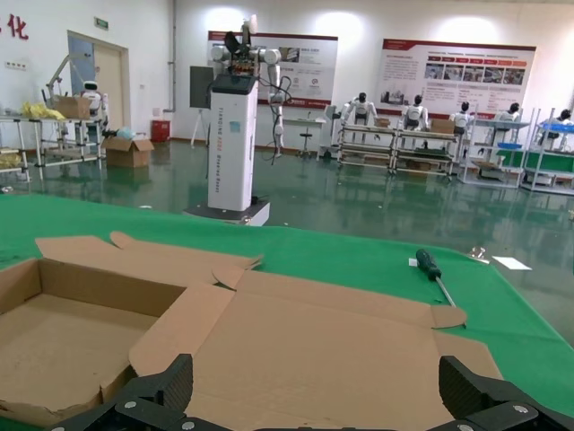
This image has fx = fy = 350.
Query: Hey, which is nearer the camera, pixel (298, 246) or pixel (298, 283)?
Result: pixel (298, 283)
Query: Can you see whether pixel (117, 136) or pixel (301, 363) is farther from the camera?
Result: pixel (117, 136)
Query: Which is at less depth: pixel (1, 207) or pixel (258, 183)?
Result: pixel (1, 207)
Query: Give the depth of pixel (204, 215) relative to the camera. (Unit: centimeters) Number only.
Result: 246.7
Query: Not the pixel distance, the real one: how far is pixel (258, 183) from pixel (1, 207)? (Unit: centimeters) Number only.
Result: 384.5
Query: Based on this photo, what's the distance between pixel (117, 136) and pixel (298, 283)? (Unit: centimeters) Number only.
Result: 554.8
